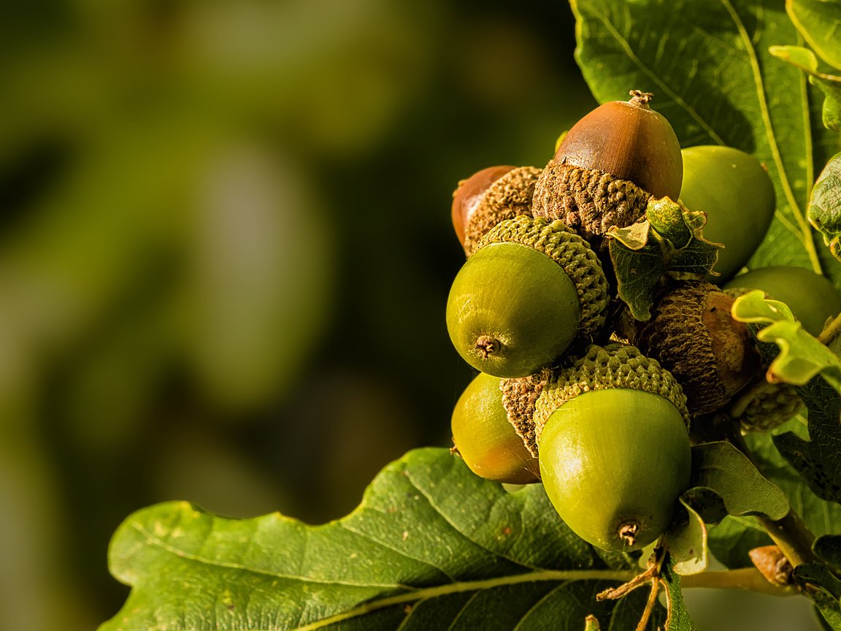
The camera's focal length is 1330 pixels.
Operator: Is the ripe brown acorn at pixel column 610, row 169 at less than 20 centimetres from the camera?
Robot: Yes.
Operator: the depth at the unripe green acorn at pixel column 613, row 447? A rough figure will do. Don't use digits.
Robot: Fifteen centimetres.
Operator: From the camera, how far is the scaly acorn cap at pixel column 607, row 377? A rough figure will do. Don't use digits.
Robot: Sixteen centimetres.
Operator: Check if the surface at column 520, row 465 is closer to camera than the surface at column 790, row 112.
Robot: Yes.
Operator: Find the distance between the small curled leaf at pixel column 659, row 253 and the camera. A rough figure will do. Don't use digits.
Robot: Sixteen centimetres.
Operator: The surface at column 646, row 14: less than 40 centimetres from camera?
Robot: Yes.
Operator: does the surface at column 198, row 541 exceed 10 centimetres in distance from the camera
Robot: Yes.
